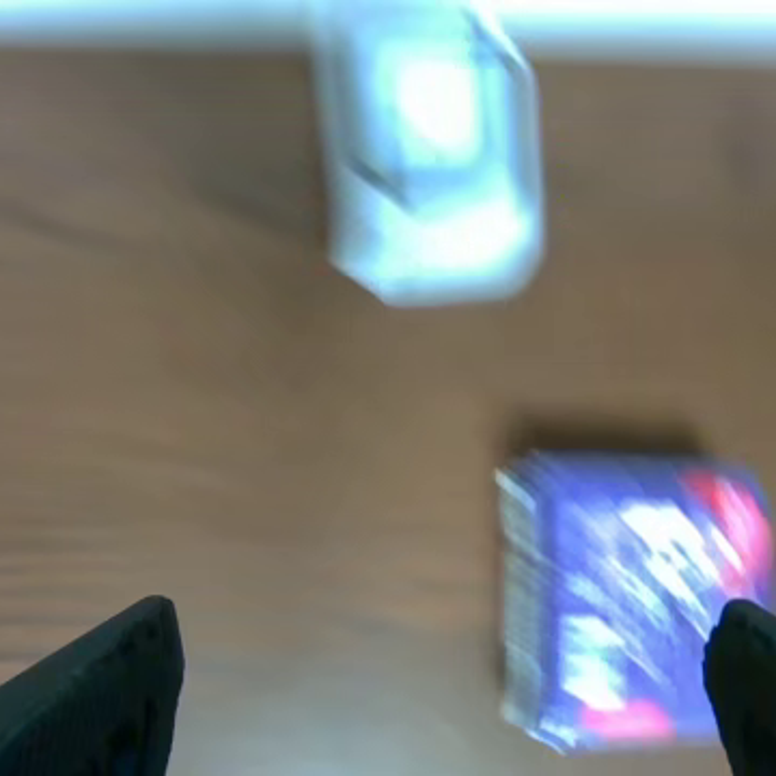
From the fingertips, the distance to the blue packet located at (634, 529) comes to 27 cm.
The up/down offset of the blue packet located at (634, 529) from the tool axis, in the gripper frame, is 14 cm down.
